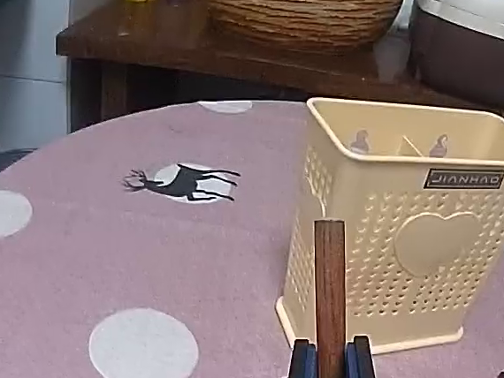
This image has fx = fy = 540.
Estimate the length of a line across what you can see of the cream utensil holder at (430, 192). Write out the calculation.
Physical span ≈ 16.6 cm
Edge pixels: (396, 350), (434, 107)
Span in the image = √((434 − 396)² + (350 − 107)²) = 246 px
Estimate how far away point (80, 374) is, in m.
0.291
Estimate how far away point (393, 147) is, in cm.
34.1
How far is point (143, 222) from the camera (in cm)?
42.6
